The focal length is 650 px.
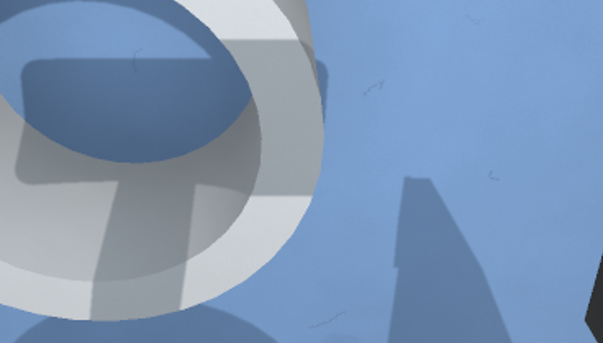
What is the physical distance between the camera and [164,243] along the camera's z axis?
0.16m

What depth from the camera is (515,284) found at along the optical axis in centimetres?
22.8

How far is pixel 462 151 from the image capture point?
196 millimetres

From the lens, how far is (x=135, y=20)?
0.548 feet

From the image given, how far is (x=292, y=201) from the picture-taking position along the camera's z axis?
0.468 feet
